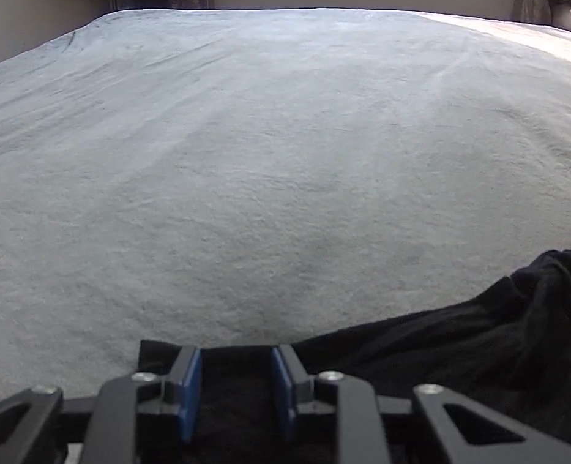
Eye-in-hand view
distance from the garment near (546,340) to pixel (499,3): 207 centimeters
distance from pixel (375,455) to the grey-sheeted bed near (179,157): 26 centimeters
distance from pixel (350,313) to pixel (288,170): 13 centimeters
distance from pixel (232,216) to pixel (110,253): 6 centimeters
